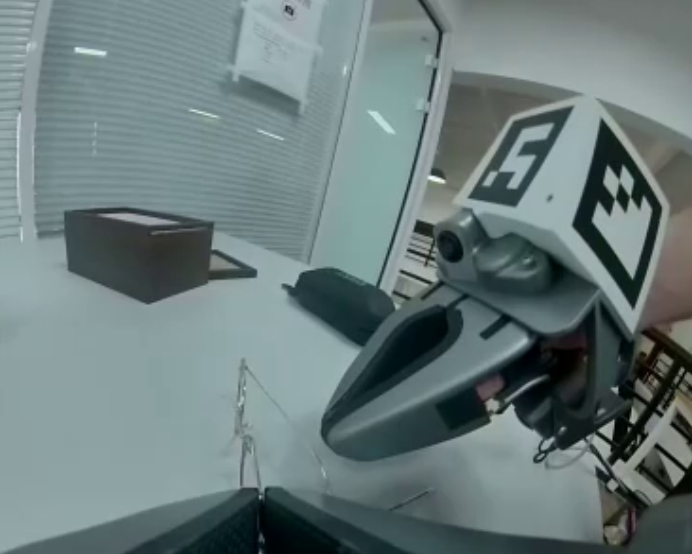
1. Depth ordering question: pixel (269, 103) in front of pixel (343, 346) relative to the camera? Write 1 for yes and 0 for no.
0
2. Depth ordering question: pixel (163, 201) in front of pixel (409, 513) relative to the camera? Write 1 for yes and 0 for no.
0
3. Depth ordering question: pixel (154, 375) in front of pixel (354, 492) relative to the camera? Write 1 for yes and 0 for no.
0
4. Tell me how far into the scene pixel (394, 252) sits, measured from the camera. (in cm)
230.7 centimeters
